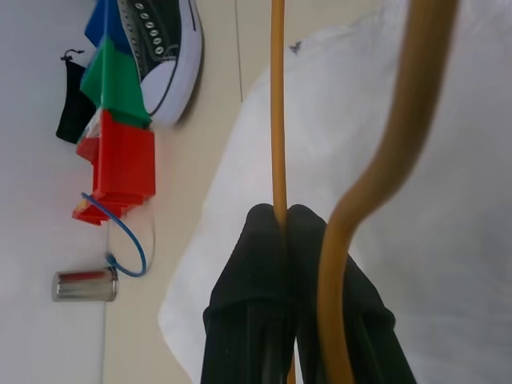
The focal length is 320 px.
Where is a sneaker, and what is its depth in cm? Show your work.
Position in the image: (162, 28)
Endpoints: (136, 63), (202, 48)
Size in the image = √((202 - 136)² + (63 - 48)²) = 68 px
True size ≈ 8.3 cm
Depth = focal length · true size / size in the image = 320 · 8.3 / 68 = 39.1 cm
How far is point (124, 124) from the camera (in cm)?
42.8
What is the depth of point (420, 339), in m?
0.151
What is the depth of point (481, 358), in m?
0.133
